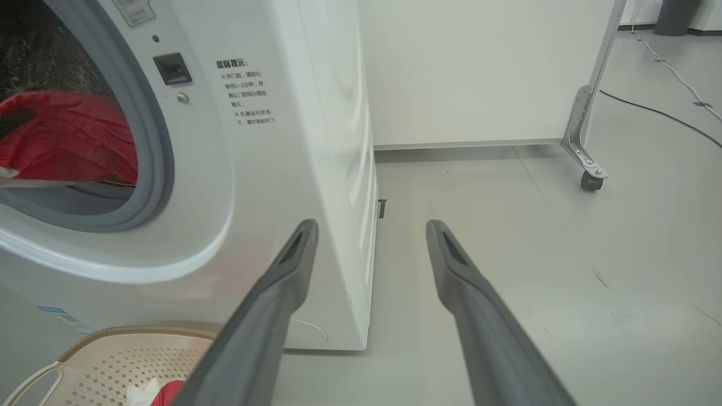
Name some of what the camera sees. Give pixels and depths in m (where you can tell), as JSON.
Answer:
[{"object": "pale partition", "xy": [479, 67], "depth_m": 0.768}, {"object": "dark cable", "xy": [654, 110]}, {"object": "grey gasket", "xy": [158, 141], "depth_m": 0.253}]

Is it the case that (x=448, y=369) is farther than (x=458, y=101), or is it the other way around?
(x=458, y=101)

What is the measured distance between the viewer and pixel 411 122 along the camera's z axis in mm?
889

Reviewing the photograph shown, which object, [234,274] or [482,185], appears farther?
[482,185]

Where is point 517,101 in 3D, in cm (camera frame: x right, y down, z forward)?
(47.8, -36.3, 81.1)

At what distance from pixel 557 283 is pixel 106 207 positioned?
777 mm

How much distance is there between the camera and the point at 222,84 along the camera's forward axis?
0.198 metres

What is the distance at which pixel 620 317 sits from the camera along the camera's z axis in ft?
1.591

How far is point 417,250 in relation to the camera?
691mm

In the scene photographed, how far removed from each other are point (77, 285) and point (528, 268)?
0.825 meters

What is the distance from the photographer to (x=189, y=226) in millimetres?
329

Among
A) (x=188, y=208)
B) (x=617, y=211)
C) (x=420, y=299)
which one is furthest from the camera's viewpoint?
(x=617, y=211)

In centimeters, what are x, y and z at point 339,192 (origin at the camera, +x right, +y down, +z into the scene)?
(-2.1, -3.7, 32.1)

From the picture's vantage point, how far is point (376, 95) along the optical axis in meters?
0.847

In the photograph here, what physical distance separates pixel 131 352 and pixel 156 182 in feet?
1.162

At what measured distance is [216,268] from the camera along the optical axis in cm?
34.2

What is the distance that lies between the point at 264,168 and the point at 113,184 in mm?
306

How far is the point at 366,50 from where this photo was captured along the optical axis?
30.34 inches
